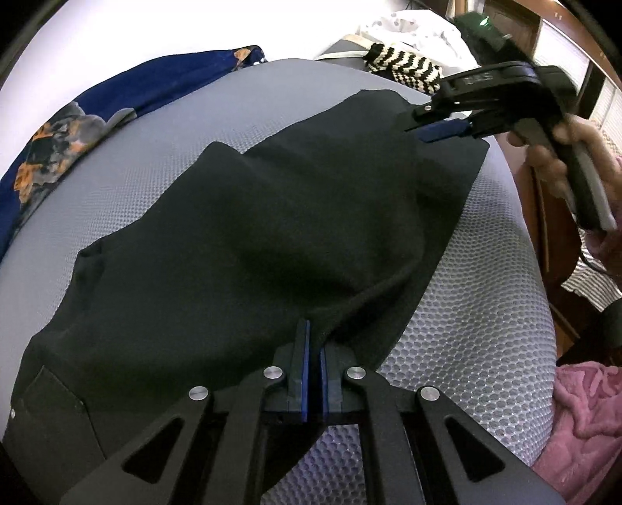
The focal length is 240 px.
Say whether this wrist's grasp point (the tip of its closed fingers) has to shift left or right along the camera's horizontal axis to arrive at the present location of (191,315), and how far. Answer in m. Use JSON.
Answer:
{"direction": "left", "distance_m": 0.077}

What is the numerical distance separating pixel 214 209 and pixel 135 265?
8.0cm

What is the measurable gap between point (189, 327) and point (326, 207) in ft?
0.439

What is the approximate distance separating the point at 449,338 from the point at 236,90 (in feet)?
1.597

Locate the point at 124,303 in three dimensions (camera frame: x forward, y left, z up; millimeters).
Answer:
(137, 140, -31)

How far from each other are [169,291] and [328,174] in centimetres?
16.5

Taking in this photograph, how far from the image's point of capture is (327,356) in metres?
0.089

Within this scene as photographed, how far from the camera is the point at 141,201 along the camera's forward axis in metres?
0.197

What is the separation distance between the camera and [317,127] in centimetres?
25.4

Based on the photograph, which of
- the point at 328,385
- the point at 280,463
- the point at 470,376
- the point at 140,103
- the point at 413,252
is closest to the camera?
the point at 328,385

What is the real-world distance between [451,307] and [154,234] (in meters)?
0.239

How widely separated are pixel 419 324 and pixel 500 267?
0.344 ft

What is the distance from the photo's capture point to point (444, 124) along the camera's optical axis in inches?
7.16

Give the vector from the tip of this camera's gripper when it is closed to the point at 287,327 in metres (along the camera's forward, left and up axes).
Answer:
(0.008, 0.014, -0.004)

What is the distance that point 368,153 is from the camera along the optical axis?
22.7 cm

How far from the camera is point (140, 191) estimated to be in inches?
8.07

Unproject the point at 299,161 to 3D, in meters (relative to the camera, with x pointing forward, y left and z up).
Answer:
(0.215, 0.010, 0.097)

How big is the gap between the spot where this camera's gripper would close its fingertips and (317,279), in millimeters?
33

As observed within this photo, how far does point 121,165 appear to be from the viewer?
0.232 meters

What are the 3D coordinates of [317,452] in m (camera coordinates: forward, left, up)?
(0.105, -0.004, -0.108)

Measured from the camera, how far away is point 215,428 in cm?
5.8

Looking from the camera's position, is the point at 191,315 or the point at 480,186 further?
the point at 480,186

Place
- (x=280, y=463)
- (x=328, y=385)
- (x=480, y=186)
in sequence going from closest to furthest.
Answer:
(x=328, y=385)
(x=280, y=463)
(x=480, y=186)

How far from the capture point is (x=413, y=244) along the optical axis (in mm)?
174

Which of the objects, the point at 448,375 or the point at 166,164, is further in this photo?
the point at 166,164

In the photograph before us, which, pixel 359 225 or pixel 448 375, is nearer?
pixel 448 375

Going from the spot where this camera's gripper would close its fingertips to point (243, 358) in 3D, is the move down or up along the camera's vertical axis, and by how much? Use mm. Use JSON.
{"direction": "down", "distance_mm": 21}
